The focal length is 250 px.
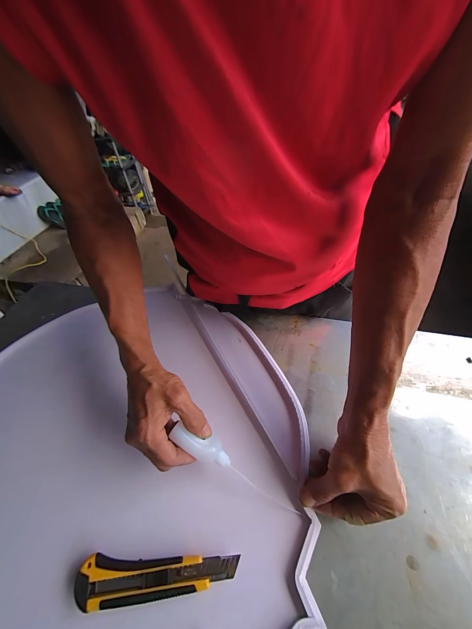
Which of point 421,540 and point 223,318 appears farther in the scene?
point 223,318

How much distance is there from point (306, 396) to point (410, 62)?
0.356 m

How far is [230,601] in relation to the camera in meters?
0.232

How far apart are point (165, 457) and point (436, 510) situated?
31.6 cm

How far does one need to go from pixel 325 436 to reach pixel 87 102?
0.423 metres

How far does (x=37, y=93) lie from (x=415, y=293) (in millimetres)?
369

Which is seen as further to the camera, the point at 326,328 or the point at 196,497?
the point at 326,328

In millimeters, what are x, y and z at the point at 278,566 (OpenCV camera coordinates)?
(45, 271, 247)

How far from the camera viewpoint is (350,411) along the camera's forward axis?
265 millimetres

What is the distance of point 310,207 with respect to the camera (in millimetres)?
259

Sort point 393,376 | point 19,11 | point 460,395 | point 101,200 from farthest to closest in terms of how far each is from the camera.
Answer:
point 460,395, point 101,200, point 393,376, point 19,11

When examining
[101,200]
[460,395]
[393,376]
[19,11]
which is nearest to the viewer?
[19,11]

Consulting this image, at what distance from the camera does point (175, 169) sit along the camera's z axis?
21.0 cm

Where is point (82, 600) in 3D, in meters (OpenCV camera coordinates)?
(-0.154, 0.287, 0.226)

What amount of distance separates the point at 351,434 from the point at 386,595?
16.0 cm

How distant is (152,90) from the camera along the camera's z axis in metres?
0.167

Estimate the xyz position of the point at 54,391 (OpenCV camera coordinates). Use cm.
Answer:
(-32.2, 13.9, 42.3)

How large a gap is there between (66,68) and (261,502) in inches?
16.78

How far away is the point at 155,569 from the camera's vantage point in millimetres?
238

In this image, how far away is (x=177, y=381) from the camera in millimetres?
283

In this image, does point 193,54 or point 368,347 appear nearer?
point 193,54

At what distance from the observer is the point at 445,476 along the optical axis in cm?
29.4

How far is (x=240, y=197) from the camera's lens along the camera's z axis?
23.4 cm
